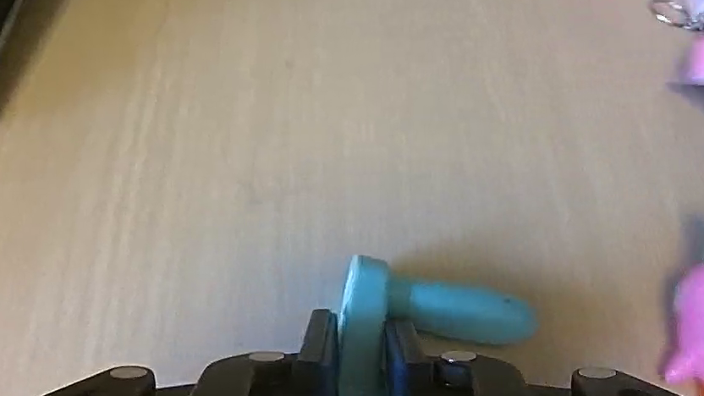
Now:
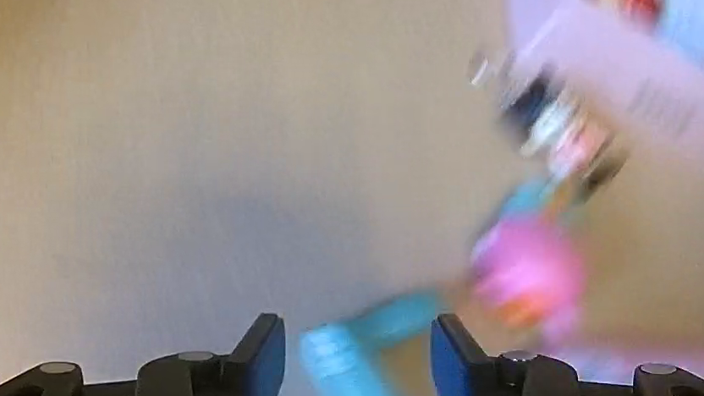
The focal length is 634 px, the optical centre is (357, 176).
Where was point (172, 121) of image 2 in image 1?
[360, 63]
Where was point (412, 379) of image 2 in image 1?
[628, 318]
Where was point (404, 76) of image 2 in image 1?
[587, 30]
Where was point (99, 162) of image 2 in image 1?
[286, 98]
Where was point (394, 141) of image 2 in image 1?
[587, 87]
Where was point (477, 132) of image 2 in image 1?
[666, 83]
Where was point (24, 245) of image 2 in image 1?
[205, 173]
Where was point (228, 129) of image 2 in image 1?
[419, 71]
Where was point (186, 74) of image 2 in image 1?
[371, 22]
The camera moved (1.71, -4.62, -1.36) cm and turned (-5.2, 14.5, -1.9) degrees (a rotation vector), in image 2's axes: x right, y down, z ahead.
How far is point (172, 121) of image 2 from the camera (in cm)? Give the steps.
Same point in image 1: (360, 63)
Lens distortion: small
Without the rotation = (360, 63) rotated by (5.2, -14.5, 1.9) degrees = (199, -5)
Shift in y = -5 - 121 = -126 px
Pixels from centre = -5 - 176 = -181 px
Depth = (focal length * move down - pixels from centre * move ahead) / shift = (634 * (-4.62) - (-181) * (-1.36)) / (-126) = (-2929.08 - 246.16) / (-126) = -3175.24 / (-126) = 25.2 cm
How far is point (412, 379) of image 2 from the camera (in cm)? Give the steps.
Same point in image 1: (628, 318)
Lens distortion: too large to triangulate
Estimated depth ~ 23.4 cm
